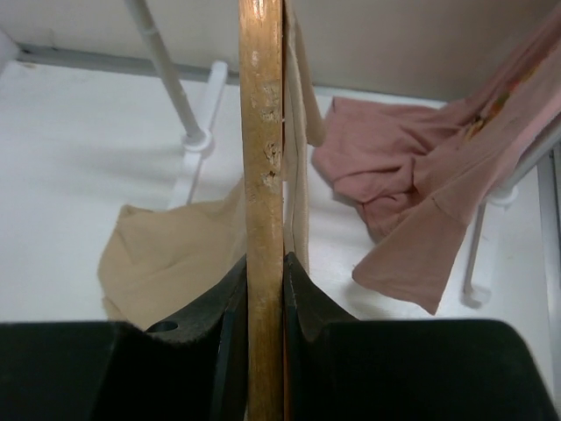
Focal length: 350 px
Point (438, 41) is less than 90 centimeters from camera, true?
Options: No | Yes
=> Yes
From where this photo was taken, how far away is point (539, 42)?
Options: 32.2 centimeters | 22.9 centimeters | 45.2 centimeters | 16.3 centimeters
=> 45.2 centimeters
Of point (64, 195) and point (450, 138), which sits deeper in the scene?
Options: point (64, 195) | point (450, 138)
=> point (64, 195)
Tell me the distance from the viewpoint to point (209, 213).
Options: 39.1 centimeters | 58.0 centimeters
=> 58.0 centimeters
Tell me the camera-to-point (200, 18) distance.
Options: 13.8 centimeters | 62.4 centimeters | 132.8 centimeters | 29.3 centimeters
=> 62.4 centimeters
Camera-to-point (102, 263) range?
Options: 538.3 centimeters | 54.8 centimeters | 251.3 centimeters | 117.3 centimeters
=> 54.8 centimeters
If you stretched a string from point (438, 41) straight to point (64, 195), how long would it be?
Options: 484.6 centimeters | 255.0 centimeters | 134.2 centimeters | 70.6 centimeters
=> 70.6 centimeters
